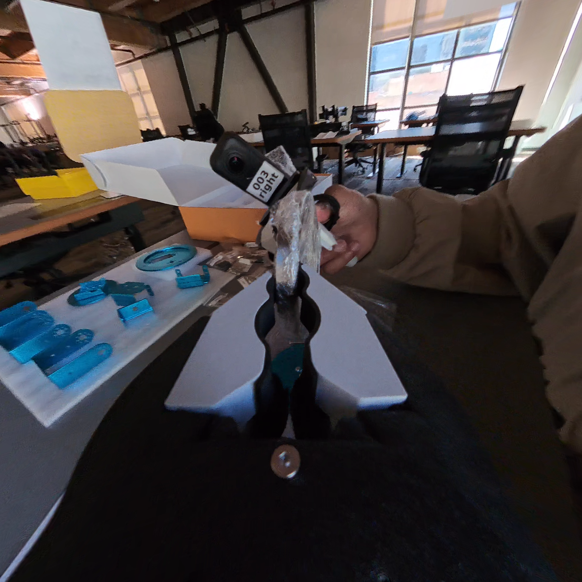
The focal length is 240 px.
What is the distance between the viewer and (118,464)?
0.052 m

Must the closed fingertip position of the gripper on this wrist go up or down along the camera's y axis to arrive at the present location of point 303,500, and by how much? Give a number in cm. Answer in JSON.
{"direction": "down", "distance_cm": 5.2}

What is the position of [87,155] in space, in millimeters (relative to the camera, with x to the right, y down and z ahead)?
(-533, -356, 640)

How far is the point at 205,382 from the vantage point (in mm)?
69

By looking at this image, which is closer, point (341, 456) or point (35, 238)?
point (341, 456)

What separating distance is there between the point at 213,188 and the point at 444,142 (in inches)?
78.13

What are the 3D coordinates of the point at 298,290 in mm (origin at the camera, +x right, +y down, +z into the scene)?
(4, 0, 126)

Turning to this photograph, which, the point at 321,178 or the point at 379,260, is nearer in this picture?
the point at 379,260

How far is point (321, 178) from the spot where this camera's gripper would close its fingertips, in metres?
0.674

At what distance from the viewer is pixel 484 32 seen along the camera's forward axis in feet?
13.489

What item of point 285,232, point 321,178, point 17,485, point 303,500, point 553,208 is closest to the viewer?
point 303,500

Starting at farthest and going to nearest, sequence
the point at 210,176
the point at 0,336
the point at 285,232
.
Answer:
the point at 210,176 → the point at 0,336 → the point at 285,232

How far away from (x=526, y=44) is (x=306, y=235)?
655.3cm

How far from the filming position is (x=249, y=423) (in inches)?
9.41

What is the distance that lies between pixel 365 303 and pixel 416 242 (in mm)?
109

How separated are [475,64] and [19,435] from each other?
6868 mm

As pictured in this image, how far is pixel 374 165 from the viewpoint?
423.2cm

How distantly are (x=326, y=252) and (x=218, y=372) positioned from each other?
0.217m

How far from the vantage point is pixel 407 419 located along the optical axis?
61 millimetres

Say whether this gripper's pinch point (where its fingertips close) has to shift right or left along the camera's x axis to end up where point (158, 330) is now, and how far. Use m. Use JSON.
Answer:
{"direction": "left", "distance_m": 0.194}

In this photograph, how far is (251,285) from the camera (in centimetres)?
11.3

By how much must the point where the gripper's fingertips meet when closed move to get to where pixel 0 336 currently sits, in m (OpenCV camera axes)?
(-0.408, 0.078, 0.190)

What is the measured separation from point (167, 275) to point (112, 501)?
474 millimetres

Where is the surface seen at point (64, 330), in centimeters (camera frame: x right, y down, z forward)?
(-33.4, 5.8, 35.9)

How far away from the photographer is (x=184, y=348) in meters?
0.081

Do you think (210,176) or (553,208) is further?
(210,176)

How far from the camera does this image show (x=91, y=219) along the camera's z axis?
1.125 metres
